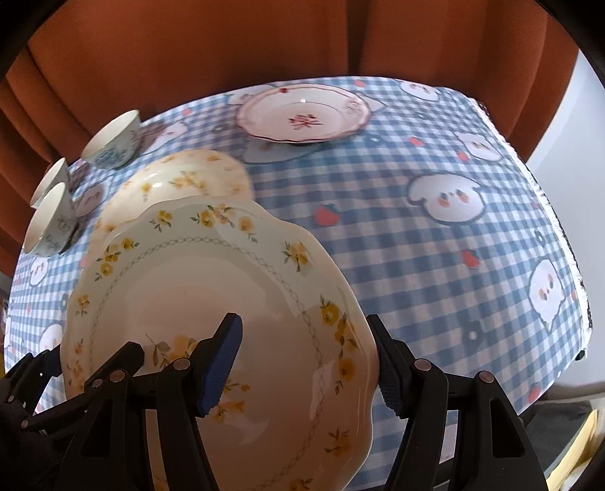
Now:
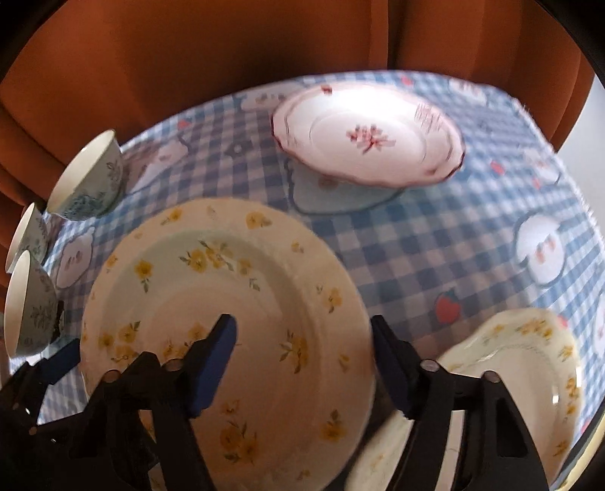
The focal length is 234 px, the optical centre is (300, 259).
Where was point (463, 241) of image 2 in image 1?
[354, 180]
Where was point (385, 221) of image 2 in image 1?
[295, 167]
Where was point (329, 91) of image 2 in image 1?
[285, 90]
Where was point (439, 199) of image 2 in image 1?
[343, 157]
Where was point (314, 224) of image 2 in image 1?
[250, 168]
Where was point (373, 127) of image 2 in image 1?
[309, 114]
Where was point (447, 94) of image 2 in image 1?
[395, 93]
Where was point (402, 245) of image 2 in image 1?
[303, 179]
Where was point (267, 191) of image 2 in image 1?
[229, 152]
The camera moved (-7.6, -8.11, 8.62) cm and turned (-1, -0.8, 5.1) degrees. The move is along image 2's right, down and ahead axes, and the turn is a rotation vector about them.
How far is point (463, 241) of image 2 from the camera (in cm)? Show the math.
Same point in image 1: (354, 180)
Lens distortion: too large to triangulate
Depth by eye ≈ 15.2 cm
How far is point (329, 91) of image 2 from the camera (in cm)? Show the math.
Same point in image 1: (285, 90)
Lens distortion: too large to triangulate
Depth by eye ≈ 20.9 cm
